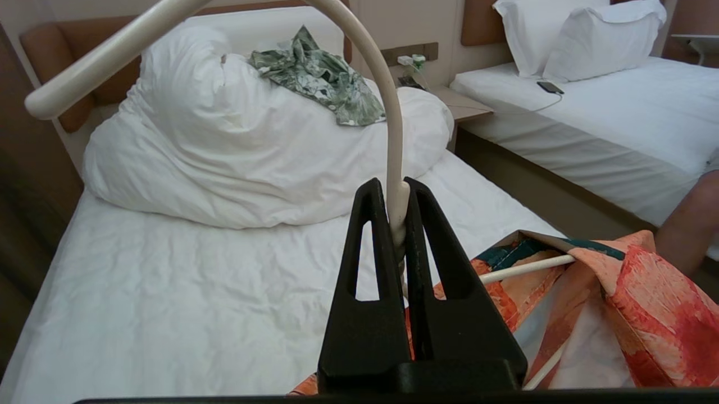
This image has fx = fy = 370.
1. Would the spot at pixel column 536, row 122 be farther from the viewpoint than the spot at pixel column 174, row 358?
Yes.
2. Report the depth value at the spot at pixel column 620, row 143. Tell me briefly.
Looks like 1.30 m.
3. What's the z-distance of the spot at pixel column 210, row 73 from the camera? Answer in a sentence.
I'd say 0.88 m.
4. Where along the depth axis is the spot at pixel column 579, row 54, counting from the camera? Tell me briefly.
Approximately 1.73 m.
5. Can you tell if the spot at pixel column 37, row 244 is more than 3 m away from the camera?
No.
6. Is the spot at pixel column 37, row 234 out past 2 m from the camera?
No.
